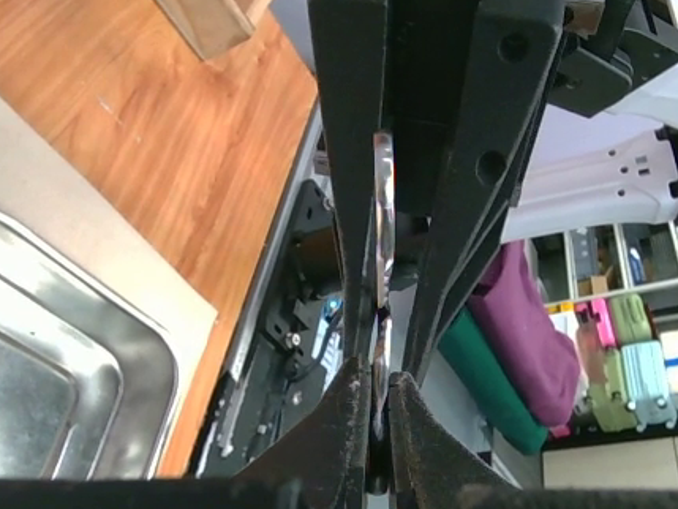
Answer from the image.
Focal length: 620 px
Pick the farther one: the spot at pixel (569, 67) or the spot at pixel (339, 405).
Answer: The spot at pixel (569, 67).
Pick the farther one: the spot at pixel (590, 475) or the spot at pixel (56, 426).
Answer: The spot at pixel (590, 475).
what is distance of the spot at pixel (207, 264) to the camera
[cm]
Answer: Approx. 49.4 cm.
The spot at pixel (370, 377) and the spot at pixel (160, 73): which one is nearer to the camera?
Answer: The spot at pixel (370, 377).
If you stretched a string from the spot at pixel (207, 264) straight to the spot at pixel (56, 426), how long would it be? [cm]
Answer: Approx. 18.1 cm.
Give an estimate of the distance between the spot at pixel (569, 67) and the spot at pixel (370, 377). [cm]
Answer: Approx. 19.2 cm.
